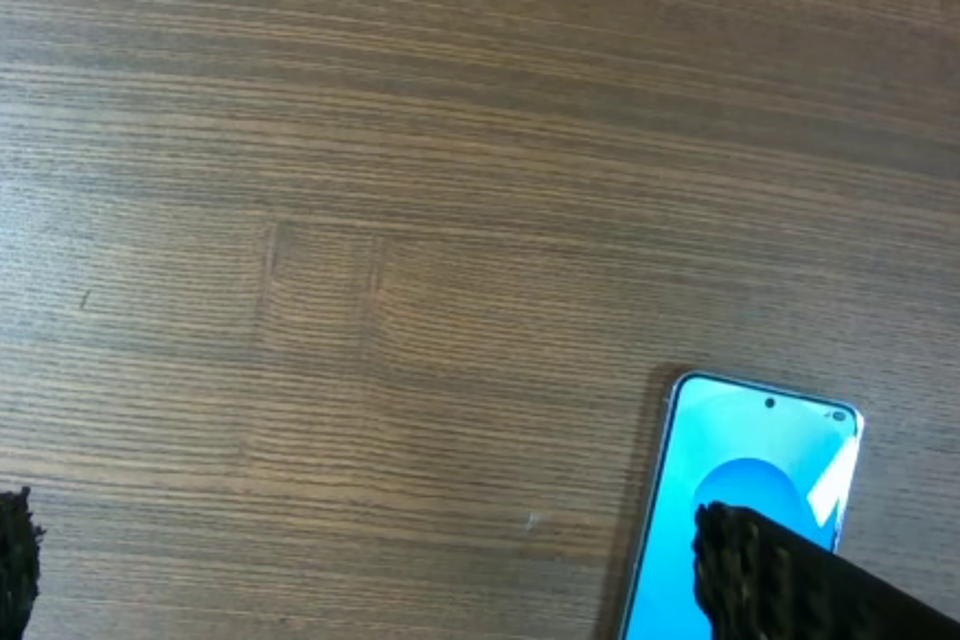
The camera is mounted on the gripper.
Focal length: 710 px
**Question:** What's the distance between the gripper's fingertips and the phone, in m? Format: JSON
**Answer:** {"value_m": 0.205}

